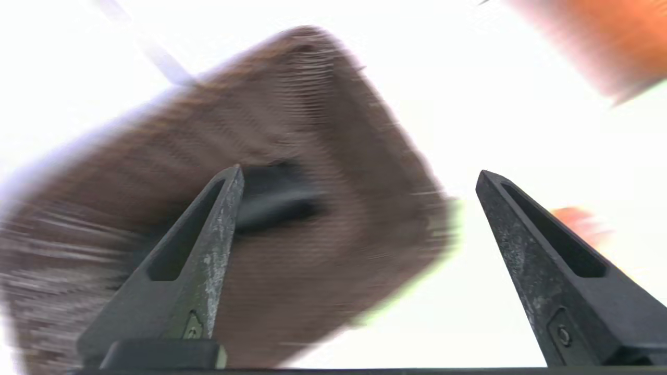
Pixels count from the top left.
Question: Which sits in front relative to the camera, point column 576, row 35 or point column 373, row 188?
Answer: That would be point column 373, row 188.

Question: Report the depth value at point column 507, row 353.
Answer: Depth: 10.7 inches.

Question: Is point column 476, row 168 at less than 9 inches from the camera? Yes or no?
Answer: No

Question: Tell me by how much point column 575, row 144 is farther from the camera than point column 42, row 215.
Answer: Approximately 2.3 inches.

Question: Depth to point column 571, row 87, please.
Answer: Roughly 12.8 inches.

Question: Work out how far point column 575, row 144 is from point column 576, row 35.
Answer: That's roughly 4.7 inches.

